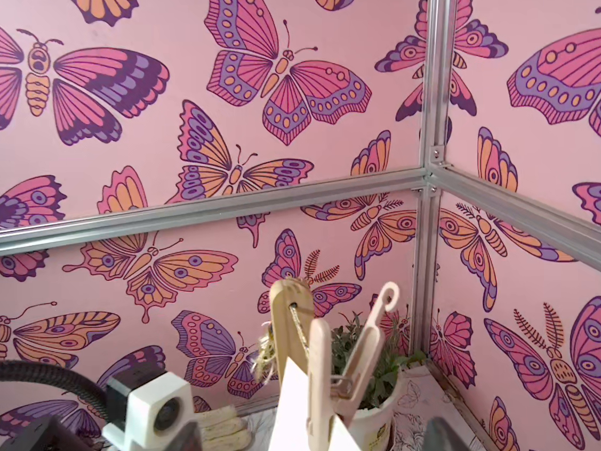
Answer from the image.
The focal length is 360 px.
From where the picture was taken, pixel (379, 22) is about 22.7 in away.
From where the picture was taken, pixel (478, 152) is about 22.1 in away.
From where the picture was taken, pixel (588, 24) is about 14.7 in away.
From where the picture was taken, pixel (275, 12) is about 21.4 in away.
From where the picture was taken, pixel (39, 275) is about 23.3 in away.
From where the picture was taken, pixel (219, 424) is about 26.4 in away.
